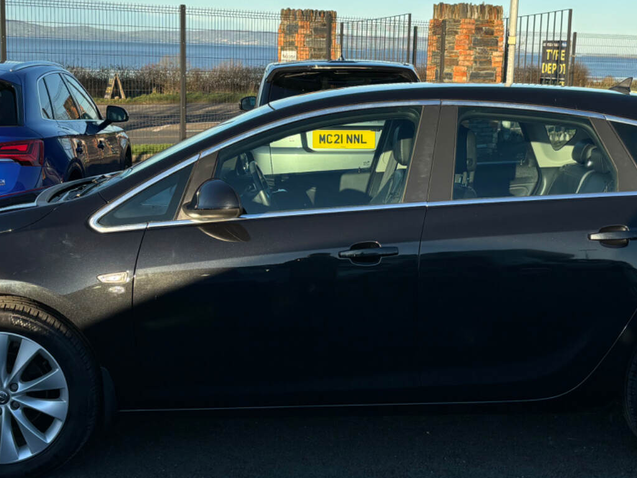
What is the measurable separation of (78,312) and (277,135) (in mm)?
1096

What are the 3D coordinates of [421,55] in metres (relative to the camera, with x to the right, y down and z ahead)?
(2.33, -4.13, 19.18)

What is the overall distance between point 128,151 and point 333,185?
5.87m

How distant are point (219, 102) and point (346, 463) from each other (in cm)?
1405

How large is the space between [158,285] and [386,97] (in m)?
1.28

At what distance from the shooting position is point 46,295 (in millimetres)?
3543

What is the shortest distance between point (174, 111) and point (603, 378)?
14759 millimetres

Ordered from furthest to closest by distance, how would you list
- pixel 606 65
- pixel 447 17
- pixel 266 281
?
pixel 606 65 > pixel 447 17 > pixel 266 281

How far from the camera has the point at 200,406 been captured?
3.69 m

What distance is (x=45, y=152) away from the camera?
6114 mm

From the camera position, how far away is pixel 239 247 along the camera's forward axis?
11.6ft

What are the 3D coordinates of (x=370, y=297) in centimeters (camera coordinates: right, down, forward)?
(21, 24, 354)

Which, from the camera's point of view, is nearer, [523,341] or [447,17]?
[523,341]

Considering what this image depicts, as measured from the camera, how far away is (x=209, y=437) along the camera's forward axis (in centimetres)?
413

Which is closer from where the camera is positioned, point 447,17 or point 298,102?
point 298,102

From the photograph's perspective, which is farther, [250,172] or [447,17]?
[447,17]

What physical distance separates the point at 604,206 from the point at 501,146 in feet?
1.64

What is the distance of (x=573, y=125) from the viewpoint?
12.3 ft

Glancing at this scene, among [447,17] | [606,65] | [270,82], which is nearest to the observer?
[270,82]

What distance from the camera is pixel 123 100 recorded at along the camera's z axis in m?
16.0

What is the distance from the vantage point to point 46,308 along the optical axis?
11.8 feet

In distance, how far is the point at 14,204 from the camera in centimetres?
403

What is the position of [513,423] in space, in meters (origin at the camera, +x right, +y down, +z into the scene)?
(0.96, 0.91, 4.29)
